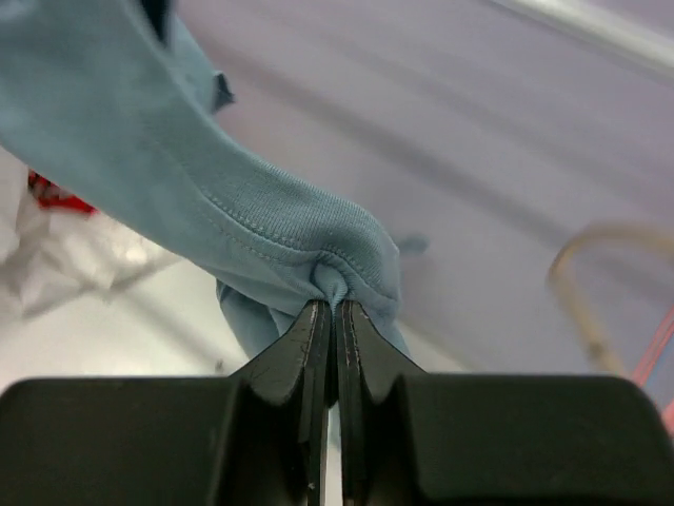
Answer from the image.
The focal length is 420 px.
Tell me the distance from the viewpoint to the point at 522,50. (Unit: cm) Digits only. 44.5
Of the two, the point at 473,156 and the point at 18,122, which one is farther back? point at 473,156
Would you say the point at 257,371 is behind the point at 321,81, depth-wise, from the camera's view? Yes or no? No
Between the point at 257,371 and the point at 321,81, how far is it? (Unit: cm) Digits only. 58.2
What distance separates the point at 35,364 from the camera? (Unit: cm) Digits only. 52.5
